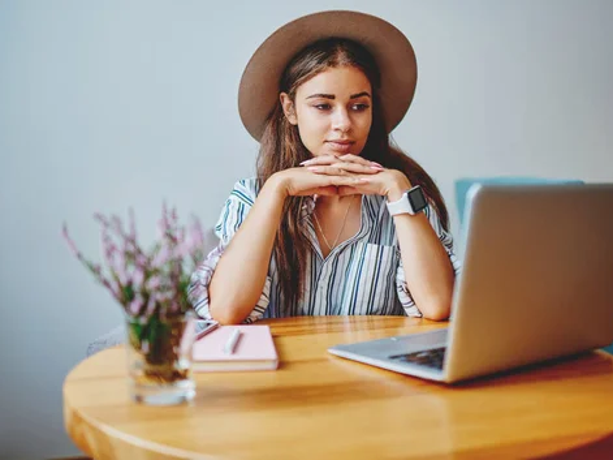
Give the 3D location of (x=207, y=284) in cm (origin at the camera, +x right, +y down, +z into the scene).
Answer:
(-20, 11, 139)

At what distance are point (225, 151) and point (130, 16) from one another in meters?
0.52

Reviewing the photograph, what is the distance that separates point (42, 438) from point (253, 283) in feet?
3.99

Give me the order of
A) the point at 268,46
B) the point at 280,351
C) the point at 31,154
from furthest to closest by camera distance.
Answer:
1. the point at 31,154
2. the point at 268,46
3. the point at 280,351

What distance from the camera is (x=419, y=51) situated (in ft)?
8.52

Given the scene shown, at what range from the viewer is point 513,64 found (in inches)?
109

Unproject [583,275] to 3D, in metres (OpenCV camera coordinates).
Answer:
(0.35, 0.06, 0.84)

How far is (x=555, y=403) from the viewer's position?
0.77m

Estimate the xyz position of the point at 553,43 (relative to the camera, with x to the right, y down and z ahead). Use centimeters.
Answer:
(104, -79, 284)

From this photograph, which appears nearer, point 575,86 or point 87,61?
point 87,61

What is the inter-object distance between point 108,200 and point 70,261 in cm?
22

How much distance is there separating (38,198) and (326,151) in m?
1.00

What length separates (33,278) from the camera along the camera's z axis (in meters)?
2.11

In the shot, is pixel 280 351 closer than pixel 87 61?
Yes

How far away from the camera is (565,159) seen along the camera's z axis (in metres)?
2.92

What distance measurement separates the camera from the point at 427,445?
2.13ft

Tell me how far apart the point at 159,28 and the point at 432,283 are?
4.39ft

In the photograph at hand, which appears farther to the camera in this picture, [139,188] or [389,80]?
[139,188]

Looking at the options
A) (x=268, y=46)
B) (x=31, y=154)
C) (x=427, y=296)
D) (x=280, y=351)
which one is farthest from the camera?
(x=31, y=154)

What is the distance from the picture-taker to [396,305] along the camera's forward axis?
5.35ft

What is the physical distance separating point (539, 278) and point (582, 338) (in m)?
0.18

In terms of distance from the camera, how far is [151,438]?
675mm

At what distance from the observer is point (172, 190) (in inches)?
88.9
